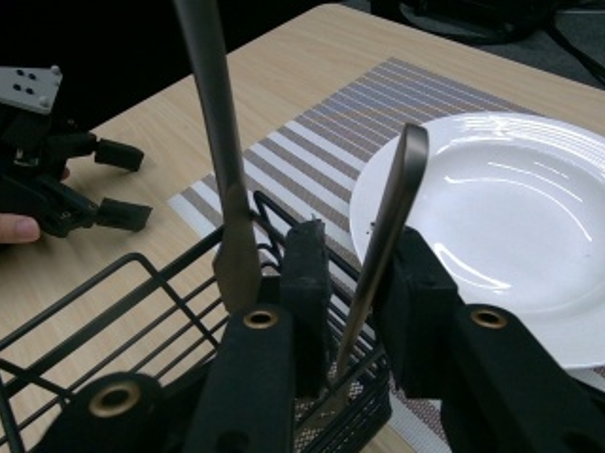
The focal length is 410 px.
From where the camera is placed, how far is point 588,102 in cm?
37.3

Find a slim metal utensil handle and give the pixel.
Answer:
[392,221]

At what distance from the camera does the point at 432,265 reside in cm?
8.2

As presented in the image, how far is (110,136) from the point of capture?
45.5cm

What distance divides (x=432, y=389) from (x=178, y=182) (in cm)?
34.9

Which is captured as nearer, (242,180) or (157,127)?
(242,180)

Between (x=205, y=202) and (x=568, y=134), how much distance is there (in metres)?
0.297

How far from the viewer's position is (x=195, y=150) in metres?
0.416

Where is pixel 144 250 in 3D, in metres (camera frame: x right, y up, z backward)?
(-0.130, -0.019, -0.343)

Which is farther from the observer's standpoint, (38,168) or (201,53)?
(38,168)

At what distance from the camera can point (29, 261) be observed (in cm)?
35.4

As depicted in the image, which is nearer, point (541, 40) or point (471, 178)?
point (471, 178)

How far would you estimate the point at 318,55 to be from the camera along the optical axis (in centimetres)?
49.4

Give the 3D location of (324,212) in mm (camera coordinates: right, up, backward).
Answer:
(18, 12, -337)

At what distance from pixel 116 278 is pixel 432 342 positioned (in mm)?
306

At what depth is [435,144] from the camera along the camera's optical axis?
1.061ft

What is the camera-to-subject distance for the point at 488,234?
0.952 feet

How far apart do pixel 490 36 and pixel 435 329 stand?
5.838 feet
